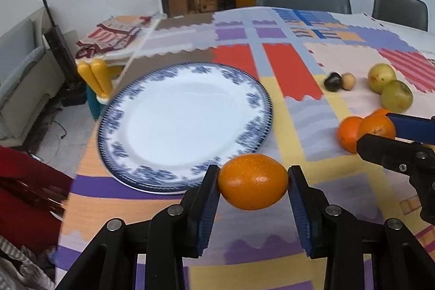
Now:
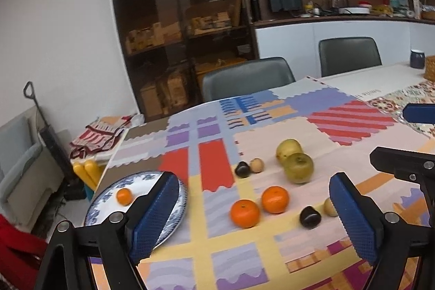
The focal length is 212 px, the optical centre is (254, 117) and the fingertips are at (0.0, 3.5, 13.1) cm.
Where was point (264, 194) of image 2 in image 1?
[371, 116]
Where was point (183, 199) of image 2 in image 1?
[265, 102]
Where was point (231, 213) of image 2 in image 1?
[338, 131]
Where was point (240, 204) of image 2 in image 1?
[353, 122]
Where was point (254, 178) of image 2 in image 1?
[345, 95]
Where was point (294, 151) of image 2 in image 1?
[393, 78]
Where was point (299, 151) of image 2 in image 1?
[398, 79]
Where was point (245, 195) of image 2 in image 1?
[340, 113]
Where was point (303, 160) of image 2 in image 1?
[405, 89]
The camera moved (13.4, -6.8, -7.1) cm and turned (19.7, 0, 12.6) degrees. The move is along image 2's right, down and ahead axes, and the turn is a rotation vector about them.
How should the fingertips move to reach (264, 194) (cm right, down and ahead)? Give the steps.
In image 1: (371, 116)
Lens distortion: too large to triangulate
Estimated depth ≈ 28.3 cm
Right of the camera ≈ 1.4 cm
Down from the camera ≈ 10.8 cm
Offset = (right, down, depth) - fingertips = (1.4, 10.8, 28.3) - (0.0, 3.5, 13.1) = (1.4, 7.3, 15.2) cm
Between the fingers? no
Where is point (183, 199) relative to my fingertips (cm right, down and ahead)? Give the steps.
In image 1: (265, 102)
Lens distortion: too large to triangulate
Estimated depth ≈ 31.7 cm
Right of the camera ≈ -11.6 cm
Down from the camera ≈ 13.4 cm
Offset = (right, down, depth) - fingertips = (-11.6, 13.4, 31.7) - (0.0, 3.5, 13.1) = (-11.6, 9.9, 18.6) cm
Between the fingers? no
